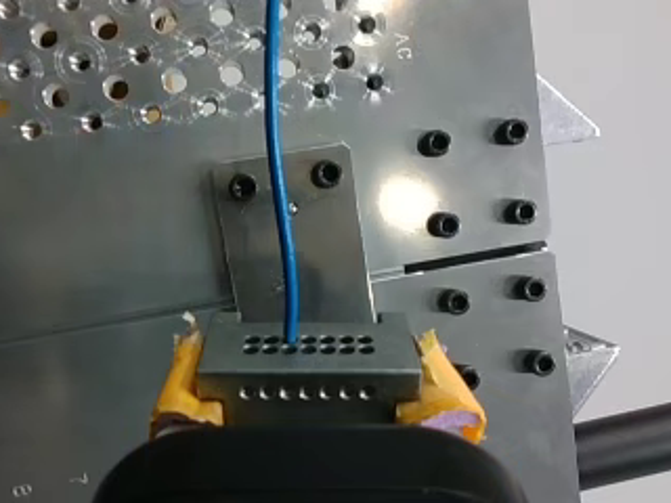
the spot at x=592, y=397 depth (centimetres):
30.6
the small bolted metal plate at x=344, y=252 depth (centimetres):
23.0
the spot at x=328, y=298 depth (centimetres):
23.1
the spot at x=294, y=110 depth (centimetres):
22.8
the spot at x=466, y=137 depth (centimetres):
24.1
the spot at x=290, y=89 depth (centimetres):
22.7
